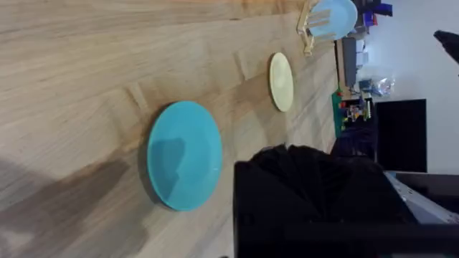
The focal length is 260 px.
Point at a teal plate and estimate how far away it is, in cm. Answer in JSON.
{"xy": [183, 151], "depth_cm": 27.7}
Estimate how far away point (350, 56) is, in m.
2.142
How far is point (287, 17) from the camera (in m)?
0.579
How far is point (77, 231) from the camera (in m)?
0.185
